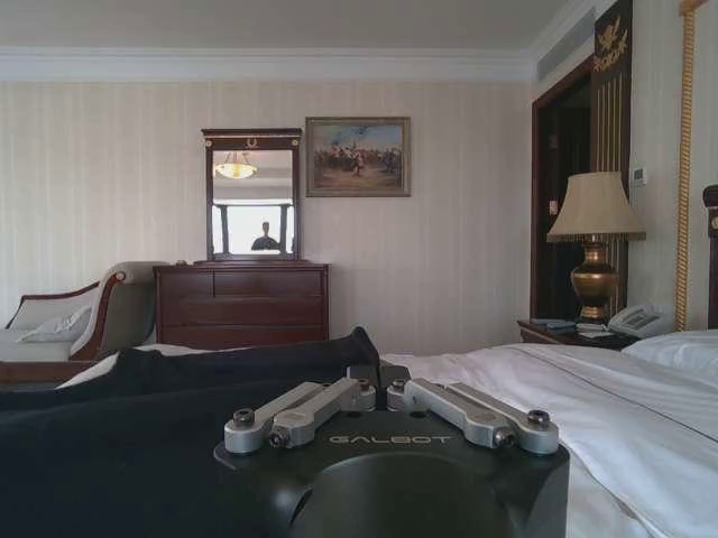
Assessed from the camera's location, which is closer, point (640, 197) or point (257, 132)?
point (640, 197)

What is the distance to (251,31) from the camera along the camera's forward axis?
9.967 feet

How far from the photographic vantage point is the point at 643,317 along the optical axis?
1.816 m

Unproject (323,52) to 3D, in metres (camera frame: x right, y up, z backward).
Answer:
(-0.232, 1.668, -3.305)

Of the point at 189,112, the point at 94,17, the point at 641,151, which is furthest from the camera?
the point at 189,112

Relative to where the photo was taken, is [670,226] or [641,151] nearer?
[670,226]

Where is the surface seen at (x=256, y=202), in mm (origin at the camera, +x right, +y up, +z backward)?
(-743, 535, -3341)

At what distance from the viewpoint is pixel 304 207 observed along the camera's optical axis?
3388 millimetres

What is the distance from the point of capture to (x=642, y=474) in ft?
1.852

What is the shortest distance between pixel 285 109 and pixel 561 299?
2.523 meters

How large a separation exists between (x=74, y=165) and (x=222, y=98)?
1.243m

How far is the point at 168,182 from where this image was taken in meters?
3.356

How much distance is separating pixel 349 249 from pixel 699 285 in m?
2.193

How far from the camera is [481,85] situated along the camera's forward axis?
337.8cm

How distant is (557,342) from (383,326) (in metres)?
1.710

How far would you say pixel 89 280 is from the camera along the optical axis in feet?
11.055

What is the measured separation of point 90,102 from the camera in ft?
10.885

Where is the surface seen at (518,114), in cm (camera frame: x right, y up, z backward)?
(127.2, 122.3, -338.9)

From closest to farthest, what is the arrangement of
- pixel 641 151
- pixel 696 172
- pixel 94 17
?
1. pixel 696 172
2. pixel 641 151
3. pixel 94 17

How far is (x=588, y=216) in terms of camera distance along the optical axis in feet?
6.657

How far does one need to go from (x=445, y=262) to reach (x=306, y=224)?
1115 millimetres

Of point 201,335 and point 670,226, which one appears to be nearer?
point 670,226

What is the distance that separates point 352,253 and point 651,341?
2.240 metres
